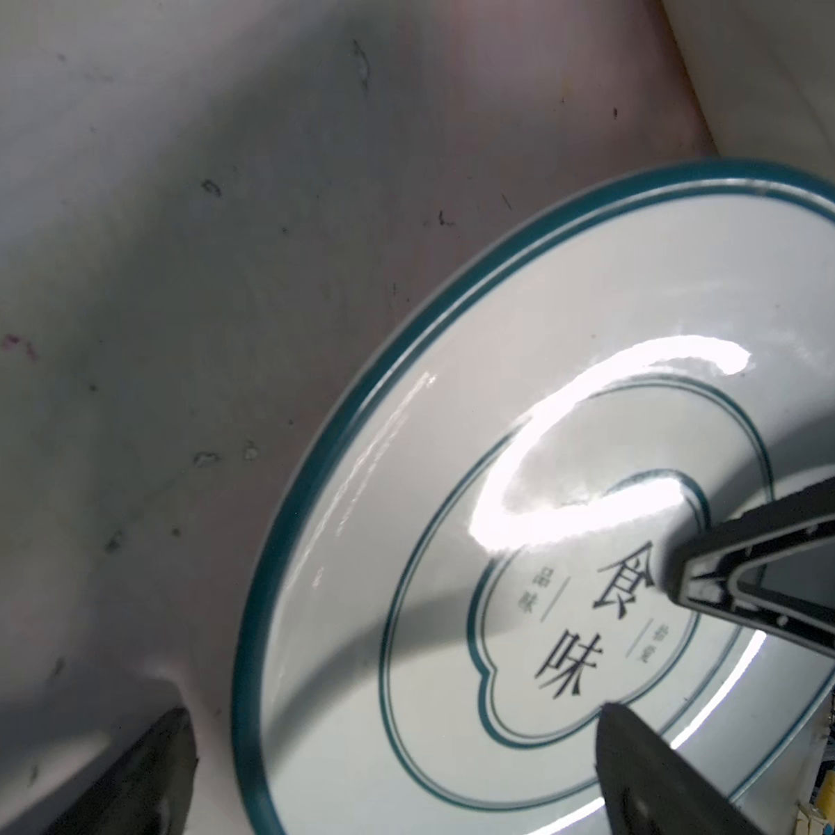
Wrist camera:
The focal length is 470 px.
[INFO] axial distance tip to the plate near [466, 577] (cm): 2
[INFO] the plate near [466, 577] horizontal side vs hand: right
